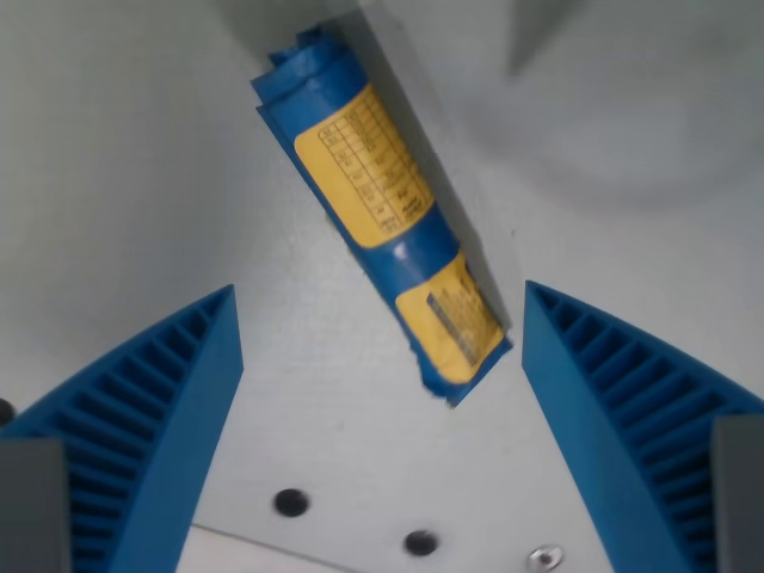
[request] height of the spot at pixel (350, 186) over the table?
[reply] 26 mm
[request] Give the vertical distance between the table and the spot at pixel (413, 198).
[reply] 26 mm
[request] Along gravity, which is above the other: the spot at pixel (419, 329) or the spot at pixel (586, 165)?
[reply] the spot at pixel (419, 329)
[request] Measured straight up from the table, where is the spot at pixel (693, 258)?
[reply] 0 mm
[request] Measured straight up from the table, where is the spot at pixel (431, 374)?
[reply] 24 mm
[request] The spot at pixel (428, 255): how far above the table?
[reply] 27 mm
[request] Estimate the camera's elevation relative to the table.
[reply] 268 mm
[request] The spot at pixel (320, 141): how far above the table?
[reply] 26 mm
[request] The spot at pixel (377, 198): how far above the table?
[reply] 28 mm
